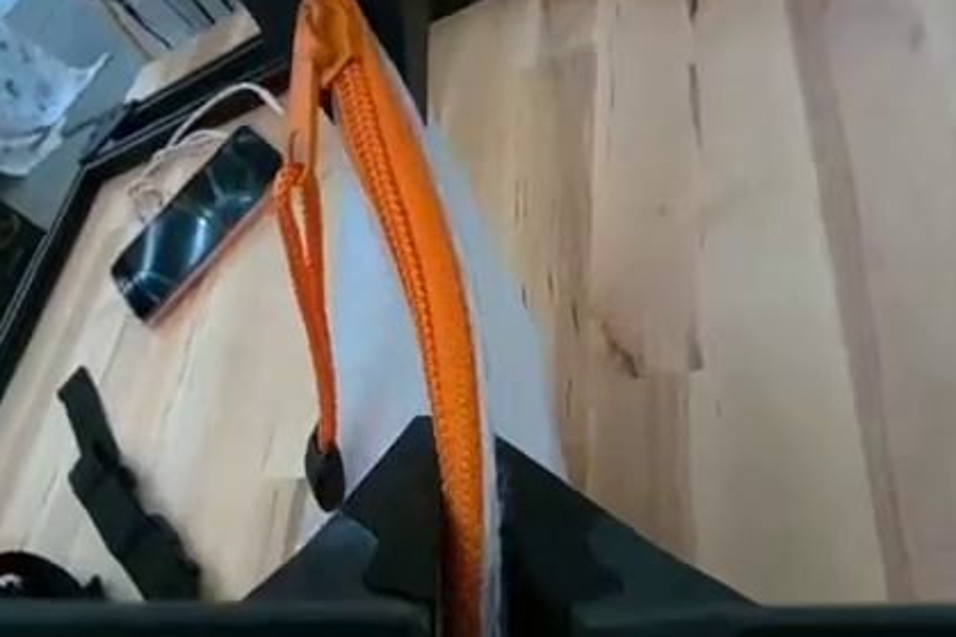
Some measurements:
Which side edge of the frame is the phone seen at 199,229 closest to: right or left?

left

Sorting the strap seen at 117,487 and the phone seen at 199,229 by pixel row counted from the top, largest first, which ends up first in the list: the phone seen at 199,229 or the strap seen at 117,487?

the strap

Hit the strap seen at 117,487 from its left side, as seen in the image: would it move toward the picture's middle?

yes

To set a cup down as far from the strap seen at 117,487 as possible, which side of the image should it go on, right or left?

right

